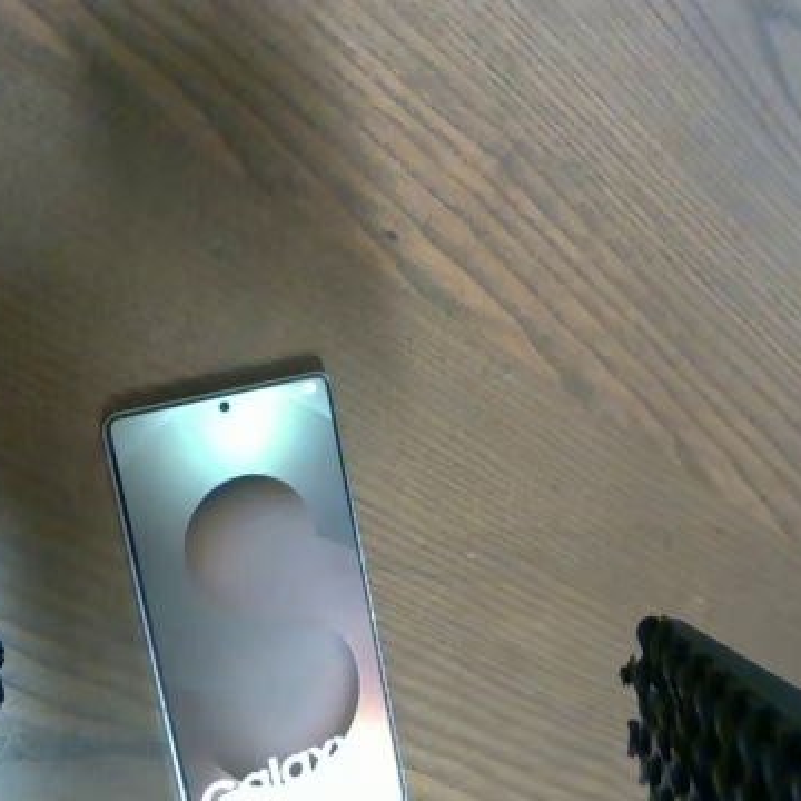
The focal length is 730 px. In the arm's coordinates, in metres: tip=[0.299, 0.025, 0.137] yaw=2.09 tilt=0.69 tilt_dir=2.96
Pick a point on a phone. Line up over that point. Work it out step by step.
Phone: pixel (228, 463)
Where the gripper would land: (101, 530)
Error right in the picture ≈ 0.037 m
Error up in the picture ≈ 0.021 m
Picture right, in the arm's axes = (cos(yaw), sin(yaw)) = (cos(2.09), sin(2.09)) = (-0.496, 0.868)
Picture up, in the arm's axes = (-sin(yaw), cos(yaw)) = (-0.868, -0.496)
Move = error right * picture right + error up * picture up = 0.037 * (-0.496, 0.868) + 0.021 * (-0.868, -0.496) = (-0.037, 0.022) m
Target = tip + move = (0.299, 0.025) + (-0.037, 0.022) = (0.262, 0.047) m
Distance to move = sqrt((-0.037)^2 + 0.022^2) = 0.043 m
Lined up to begin with (within 0.02 m)? 0.043 >= 0.02, so no
